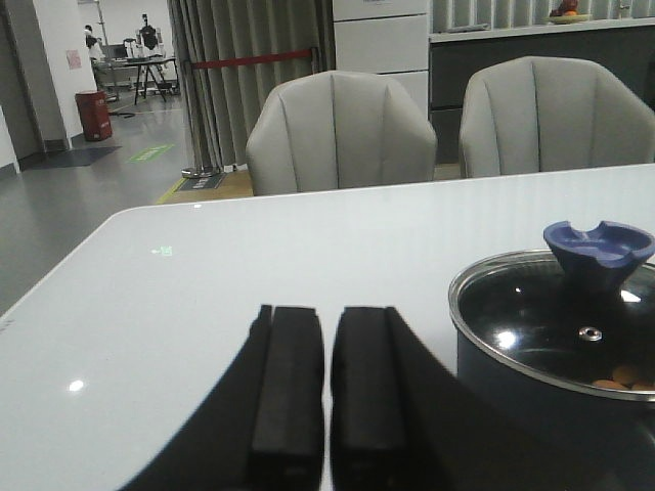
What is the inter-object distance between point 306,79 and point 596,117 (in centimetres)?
74.8

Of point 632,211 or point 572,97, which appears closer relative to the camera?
point 632,211

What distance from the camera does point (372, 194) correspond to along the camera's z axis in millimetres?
860

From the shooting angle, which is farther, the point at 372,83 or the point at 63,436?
the point at 372,83

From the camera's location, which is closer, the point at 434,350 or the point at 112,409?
the point at 112,409

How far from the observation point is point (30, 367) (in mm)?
459

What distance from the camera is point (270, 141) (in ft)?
4.185

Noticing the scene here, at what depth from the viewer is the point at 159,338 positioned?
49.1cm

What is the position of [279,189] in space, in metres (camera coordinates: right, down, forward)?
(-0.126, -0.086, 1.301)

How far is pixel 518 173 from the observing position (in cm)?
132.8

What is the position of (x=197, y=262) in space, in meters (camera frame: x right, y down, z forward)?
(-0.170, 0.051, 0.650)

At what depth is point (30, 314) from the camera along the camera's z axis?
21.25 inches

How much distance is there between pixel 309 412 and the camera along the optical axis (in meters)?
0.081

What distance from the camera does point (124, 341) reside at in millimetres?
489

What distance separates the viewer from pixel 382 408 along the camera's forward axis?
85 mm

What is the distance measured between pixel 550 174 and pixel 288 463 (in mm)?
917

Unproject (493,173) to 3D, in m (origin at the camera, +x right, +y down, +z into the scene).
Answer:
(0.424, -0.126, 1.290)

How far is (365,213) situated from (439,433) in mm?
710

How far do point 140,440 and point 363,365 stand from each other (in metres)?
0.333

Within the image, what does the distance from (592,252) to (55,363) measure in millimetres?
450

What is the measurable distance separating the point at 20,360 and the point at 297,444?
0.494 metres

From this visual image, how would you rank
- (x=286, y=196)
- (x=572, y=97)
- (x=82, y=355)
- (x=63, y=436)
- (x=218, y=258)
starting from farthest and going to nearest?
(x=572, y=97), (x=286, y=196), (x=218, y=258), (x=82, y=355), (x=63, y=436)

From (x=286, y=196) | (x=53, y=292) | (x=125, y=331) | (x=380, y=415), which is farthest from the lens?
(x=286, y=196)
